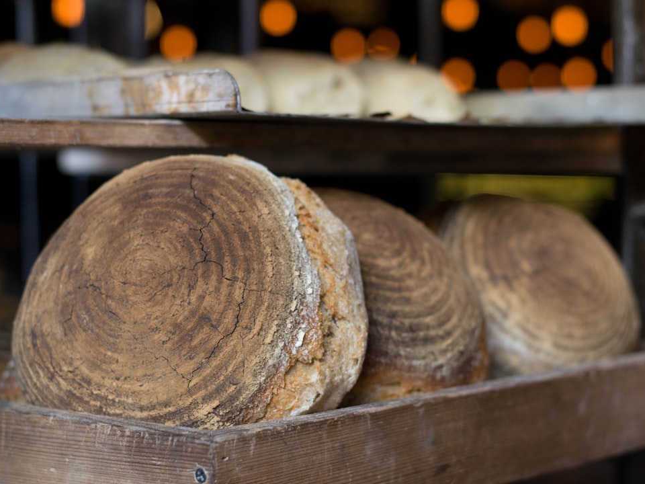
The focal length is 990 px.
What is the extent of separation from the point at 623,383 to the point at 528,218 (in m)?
0.42

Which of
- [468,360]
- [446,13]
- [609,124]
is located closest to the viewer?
[468,360]

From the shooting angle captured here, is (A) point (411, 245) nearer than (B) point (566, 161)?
Yes

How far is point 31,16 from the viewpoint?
15.5 ft

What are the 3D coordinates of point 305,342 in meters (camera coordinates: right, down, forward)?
(-0.02, 0.14, 1.41)

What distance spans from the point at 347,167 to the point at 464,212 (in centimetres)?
55

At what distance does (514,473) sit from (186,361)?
717 millimetres

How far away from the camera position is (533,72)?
610cm

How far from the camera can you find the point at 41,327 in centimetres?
151

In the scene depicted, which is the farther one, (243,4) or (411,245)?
(243,4)

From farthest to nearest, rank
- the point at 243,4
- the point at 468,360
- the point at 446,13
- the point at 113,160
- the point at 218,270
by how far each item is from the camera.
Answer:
the point at 446,13 → the point at 243,4 → the point at 113,160 → the point at 468,360 → the point at 218,270

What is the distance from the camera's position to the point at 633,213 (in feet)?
8.67

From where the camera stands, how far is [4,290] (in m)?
5.57

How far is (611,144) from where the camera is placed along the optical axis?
2543 millimetres

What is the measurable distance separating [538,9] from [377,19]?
1307 mm

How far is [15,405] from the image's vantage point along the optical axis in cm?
145

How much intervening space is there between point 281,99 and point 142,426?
1154 millimetres

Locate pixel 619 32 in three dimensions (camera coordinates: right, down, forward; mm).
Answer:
(806, -569, 2683)

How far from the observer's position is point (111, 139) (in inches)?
64.4

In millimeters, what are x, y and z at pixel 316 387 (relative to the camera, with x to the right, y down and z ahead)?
(-9, 209, 1427)

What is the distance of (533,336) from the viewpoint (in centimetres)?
202

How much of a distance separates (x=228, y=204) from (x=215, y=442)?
1.33 ft

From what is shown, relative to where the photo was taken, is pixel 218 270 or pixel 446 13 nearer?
pixel 218 270
